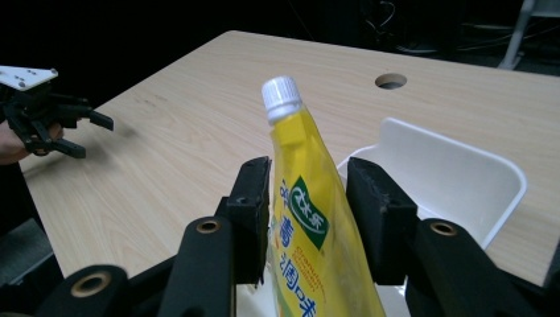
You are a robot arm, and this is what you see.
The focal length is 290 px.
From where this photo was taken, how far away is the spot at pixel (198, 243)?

The spot at pixel (198, 243) sits about 61 millimetres away.

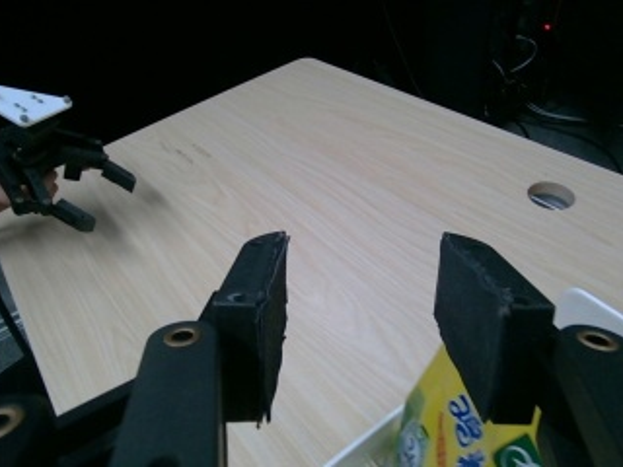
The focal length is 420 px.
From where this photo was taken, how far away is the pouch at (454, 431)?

The pouch at (454, 431) sits about 183 millimetres away.

